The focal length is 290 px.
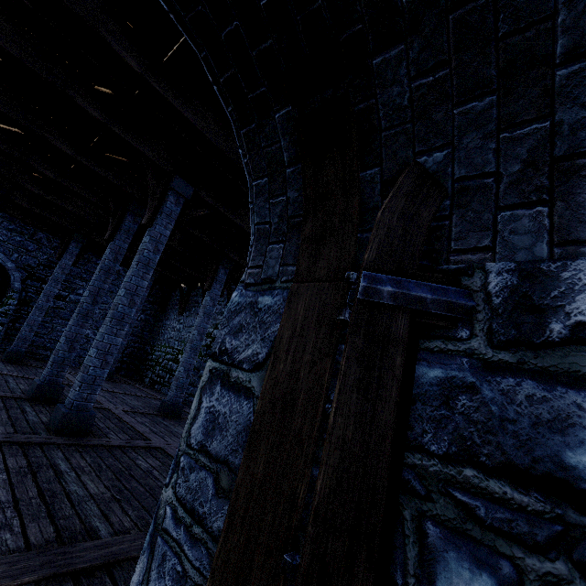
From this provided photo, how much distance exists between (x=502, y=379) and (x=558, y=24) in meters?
1.29

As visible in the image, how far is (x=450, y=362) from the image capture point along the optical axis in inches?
43.6

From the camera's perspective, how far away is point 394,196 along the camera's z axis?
1.38m

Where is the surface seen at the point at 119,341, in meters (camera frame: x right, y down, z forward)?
(-3.38, 0.94, 5.71)

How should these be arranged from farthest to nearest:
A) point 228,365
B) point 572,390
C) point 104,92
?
point 104,92, point 228,365, point 572,390

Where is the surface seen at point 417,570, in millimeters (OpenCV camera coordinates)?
(394, 882, 930)

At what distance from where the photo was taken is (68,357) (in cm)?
707

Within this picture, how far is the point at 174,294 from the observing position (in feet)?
57.8

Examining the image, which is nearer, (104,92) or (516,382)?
(516,382)

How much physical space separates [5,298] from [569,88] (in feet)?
58.5

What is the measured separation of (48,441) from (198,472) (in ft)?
14.4

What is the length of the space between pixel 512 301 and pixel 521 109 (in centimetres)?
77

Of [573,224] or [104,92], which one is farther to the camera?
[104,92]

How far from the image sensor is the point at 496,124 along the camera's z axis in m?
1.22

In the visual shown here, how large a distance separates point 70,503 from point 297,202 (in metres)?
3.87

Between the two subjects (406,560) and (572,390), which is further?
(406,560)

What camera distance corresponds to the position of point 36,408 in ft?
19.7

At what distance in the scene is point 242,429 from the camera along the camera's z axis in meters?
1.60

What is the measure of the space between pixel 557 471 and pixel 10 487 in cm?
461

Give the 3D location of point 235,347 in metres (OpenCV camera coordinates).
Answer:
(-0.37, 0.36, 1.91)

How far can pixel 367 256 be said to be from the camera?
1291 mm

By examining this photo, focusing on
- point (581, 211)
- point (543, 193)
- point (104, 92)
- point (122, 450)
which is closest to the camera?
point (581, 211)

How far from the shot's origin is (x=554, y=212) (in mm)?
1073
